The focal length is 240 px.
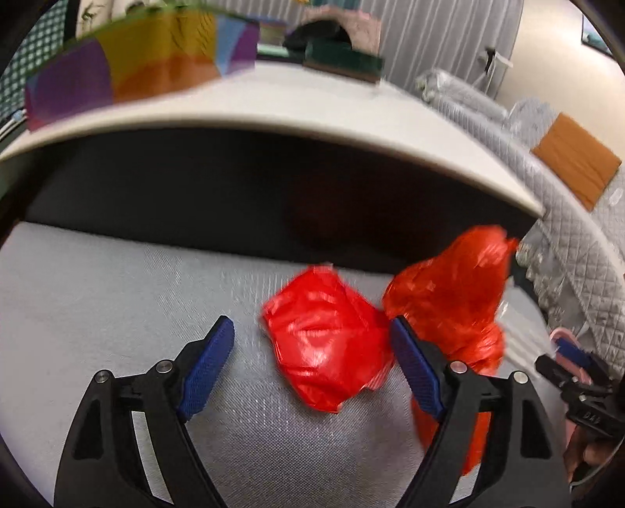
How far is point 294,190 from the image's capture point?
129 millimetres

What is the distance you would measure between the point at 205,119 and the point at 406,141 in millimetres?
111

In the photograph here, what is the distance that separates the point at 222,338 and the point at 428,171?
13.7 centimetres

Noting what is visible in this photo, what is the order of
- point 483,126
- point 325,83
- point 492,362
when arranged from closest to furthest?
1. point 492,362
2. point 325,83
3. point 483,126

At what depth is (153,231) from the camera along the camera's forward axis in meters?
0.150

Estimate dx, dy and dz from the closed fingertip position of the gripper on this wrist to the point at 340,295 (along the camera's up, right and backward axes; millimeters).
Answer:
(12, 16, -5)

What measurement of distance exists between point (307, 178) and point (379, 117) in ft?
0.274

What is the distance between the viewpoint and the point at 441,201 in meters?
0.131

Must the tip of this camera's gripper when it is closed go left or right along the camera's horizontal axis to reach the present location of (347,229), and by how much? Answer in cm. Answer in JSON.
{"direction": "right", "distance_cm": 2.2}

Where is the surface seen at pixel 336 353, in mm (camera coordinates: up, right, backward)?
(-48, 11, -110)

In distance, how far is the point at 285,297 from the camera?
0.128 meters

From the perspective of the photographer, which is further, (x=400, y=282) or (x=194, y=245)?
(x=194, y=245)

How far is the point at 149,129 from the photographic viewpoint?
0.313 ft

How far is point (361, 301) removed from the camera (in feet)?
0.456

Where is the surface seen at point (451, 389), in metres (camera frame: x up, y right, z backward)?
(-0.046, 0.047, -0.063)

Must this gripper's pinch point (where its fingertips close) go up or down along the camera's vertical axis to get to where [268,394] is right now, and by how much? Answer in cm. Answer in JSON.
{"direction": "down", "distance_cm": 4.1}

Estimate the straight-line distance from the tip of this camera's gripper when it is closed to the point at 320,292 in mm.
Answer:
15

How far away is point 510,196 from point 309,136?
14.5 centimetres

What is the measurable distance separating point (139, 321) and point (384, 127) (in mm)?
197

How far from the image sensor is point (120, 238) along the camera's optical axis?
0.507 feet

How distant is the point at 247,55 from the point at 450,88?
1.470m

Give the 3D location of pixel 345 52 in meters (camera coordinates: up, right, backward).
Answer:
(0.334, 0.054, -0.289)

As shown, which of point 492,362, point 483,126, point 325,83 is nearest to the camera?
point 492,362

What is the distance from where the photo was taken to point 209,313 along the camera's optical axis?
137 mm

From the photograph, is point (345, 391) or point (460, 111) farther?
point (460, 111)

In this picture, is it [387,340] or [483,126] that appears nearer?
[387,340]

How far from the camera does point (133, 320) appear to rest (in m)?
0.119
